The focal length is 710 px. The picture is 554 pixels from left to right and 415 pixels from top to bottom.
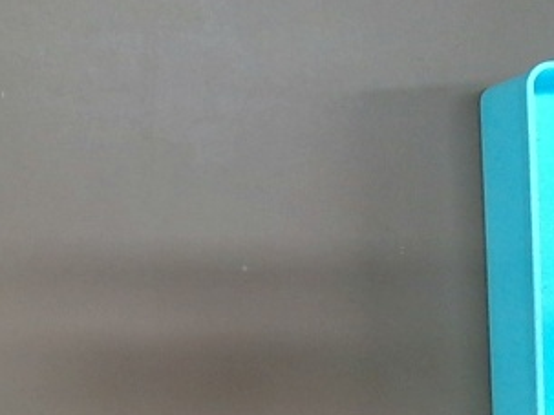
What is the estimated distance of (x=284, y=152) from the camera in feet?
1.85

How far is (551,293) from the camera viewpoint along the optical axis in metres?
0.59

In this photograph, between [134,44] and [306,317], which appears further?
[306,317]

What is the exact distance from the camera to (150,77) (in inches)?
21.53

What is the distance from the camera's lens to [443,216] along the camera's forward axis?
0.58 m

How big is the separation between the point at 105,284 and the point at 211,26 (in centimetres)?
22.1

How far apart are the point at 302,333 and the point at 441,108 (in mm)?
208

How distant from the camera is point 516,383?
1.757 ft

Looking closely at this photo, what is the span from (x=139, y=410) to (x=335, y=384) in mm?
162

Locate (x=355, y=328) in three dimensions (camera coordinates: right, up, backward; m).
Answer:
(0.062, -0.098, -0.584)

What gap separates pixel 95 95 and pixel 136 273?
0.475 feet

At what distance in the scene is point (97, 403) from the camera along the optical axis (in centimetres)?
56.8

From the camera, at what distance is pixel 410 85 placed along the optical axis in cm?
57.0

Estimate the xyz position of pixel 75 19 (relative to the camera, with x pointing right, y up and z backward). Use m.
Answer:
(-0.156, 0.147, -0.536)

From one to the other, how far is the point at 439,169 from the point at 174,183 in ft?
0.69

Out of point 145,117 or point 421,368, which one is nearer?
point 145,117

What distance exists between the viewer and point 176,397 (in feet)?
1.89

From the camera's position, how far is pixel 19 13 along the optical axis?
0.53 meters

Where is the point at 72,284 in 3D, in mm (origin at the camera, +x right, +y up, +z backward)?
(-166, -62, -556)

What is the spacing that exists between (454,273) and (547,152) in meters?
0.12
